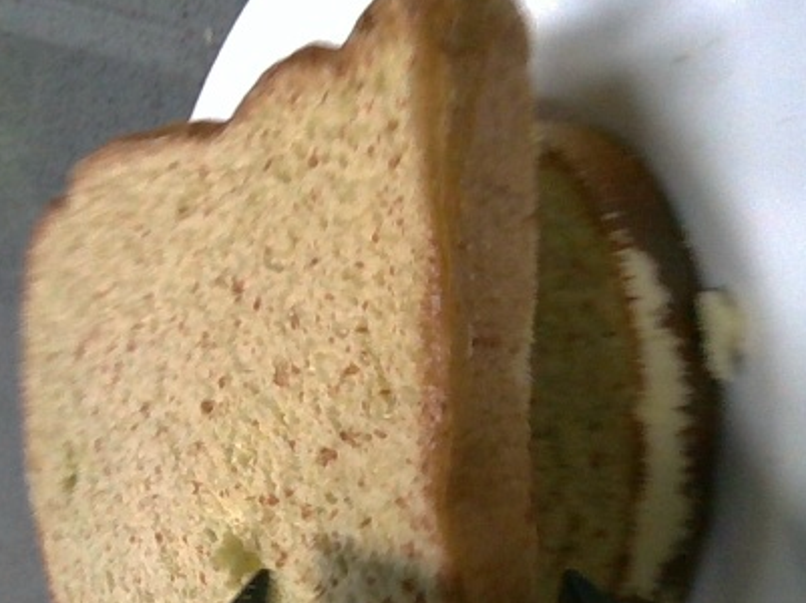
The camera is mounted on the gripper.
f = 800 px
Input: Please say if the bread slice at pixel (276,356) is on the left or right of the tool.
Output: left
Input: Figure out the three-component gripper-frame offset to the plate at pixel (776,61).
Output: 5.0 cm to the right / 5.8 cm up / 3.7 cm forward
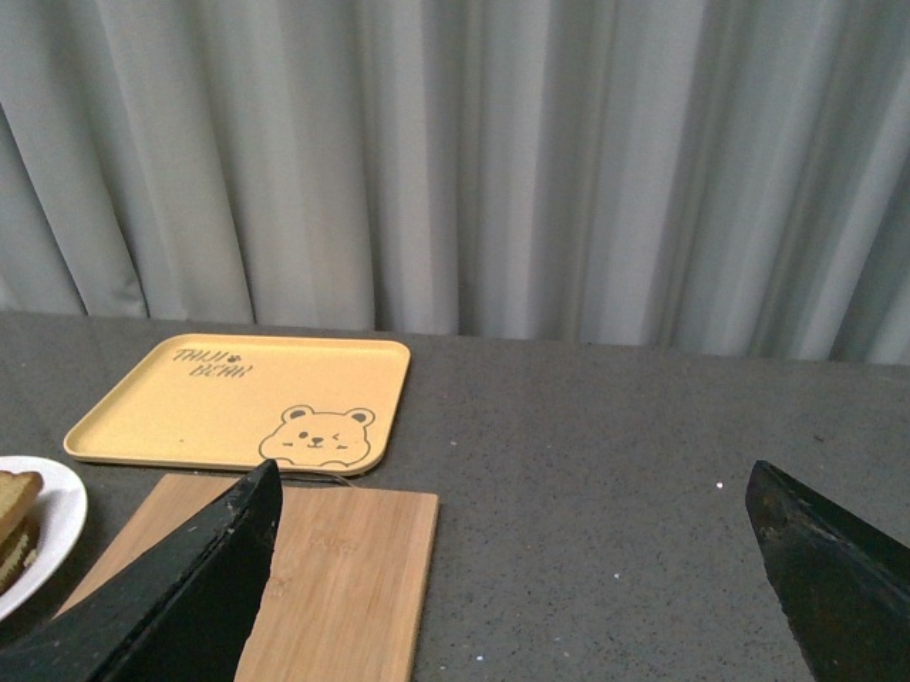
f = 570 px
Input: Please say if the cutting board at pixel (343,600) is on the left or right of the tool.
Output: left
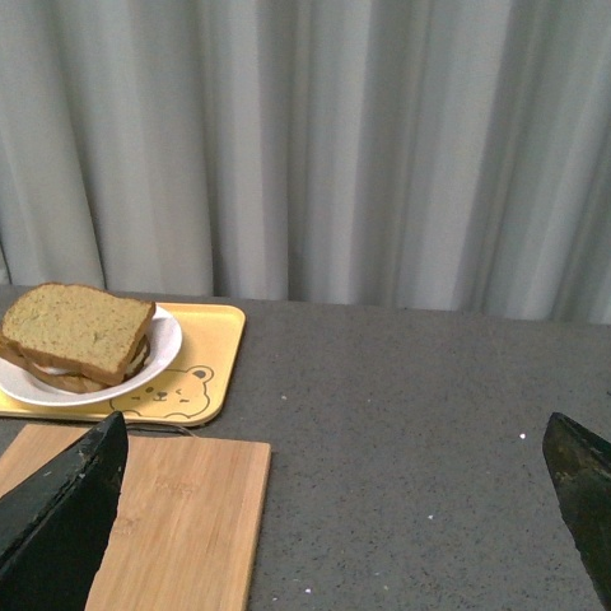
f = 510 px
Input: Please say if the cutting board at pixel (182,544) is on the left or right of the tool.
Output: left
